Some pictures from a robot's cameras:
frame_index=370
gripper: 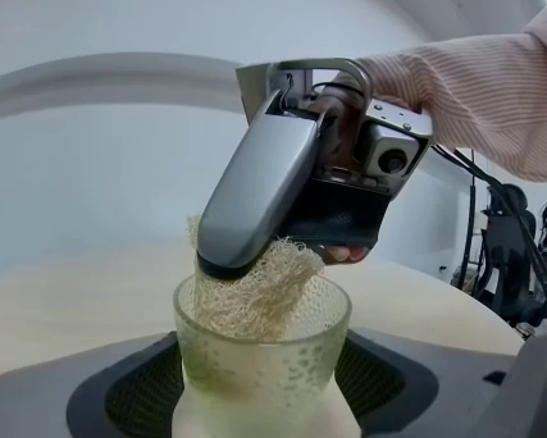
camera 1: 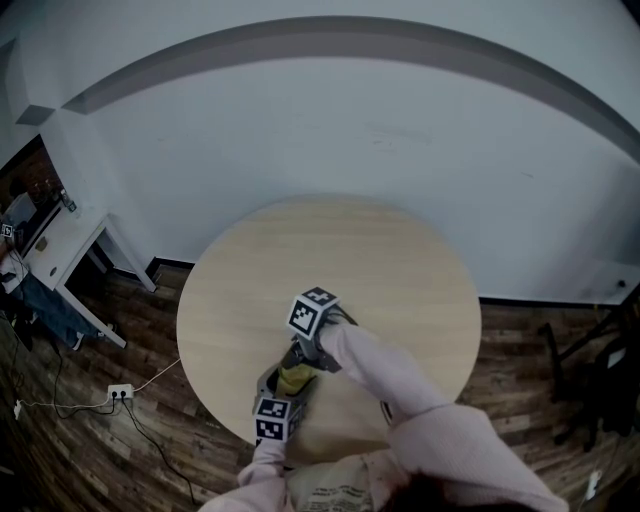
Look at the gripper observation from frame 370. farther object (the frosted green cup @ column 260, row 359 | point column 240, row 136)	Point column 240, row 136.
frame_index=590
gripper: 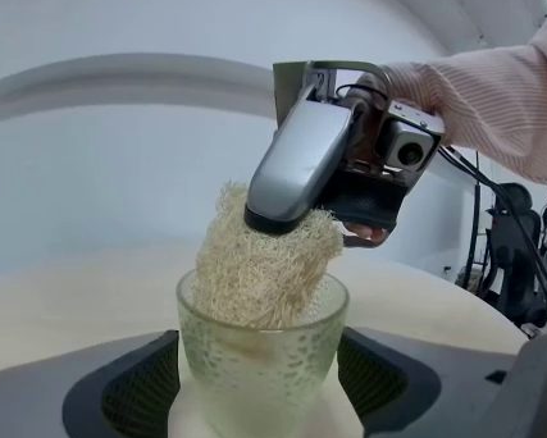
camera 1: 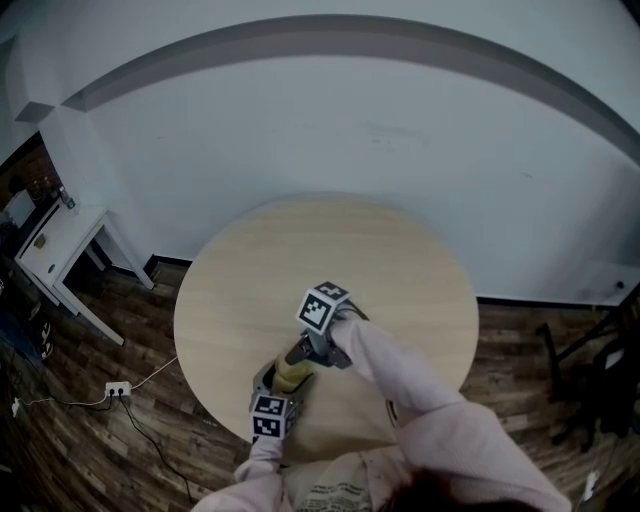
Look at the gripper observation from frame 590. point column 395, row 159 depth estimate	12.0 centimeters.
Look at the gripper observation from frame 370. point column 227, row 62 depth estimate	63.0 centimeters.
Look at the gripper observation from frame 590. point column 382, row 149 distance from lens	12.5 centimeters.
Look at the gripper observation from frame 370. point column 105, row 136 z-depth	58.3 centimeters.
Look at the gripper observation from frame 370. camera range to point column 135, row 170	63.8 centimeters.
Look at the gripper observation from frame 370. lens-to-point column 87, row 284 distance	23.6 centimeters.
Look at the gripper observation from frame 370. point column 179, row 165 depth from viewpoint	70.7 centimeters.
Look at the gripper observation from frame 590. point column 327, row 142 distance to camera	7.8 centimeters.
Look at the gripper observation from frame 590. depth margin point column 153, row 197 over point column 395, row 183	54.9 centimeters.
